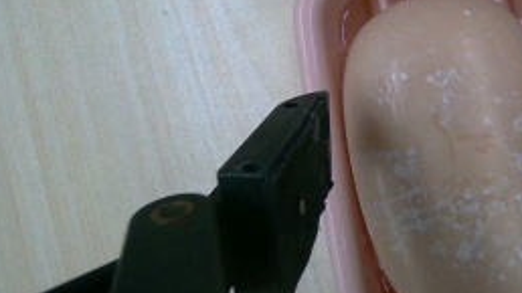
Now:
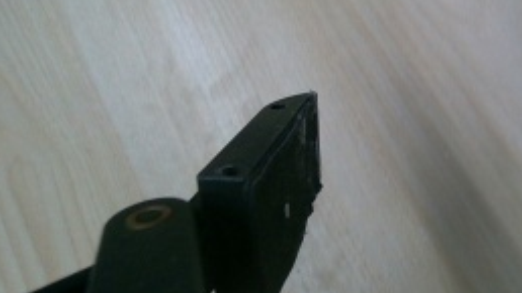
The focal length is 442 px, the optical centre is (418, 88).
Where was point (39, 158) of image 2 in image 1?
out of view
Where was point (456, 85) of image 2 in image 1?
out of view
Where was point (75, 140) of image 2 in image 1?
out of view
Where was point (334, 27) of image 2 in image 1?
out of view
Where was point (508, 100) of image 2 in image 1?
out of view
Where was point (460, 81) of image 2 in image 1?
out of view
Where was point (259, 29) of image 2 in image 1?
out of view
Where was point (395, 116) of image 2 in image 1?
out of view
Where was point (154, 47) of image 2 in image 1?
out of view
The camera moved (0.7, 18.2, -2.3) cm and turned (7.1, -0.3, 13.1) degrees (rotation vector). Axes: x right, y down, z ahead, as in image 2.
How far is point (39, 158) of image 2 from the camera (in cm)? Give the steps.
Same point in image 1: out of view, so can't triangulate
Depth by eye ≈ 15.2 cm
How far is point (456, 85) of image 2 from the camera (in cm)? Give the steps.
Same point in image 1: out of view, so can't triangulate
Depth by eye ≈ 15.4 cm
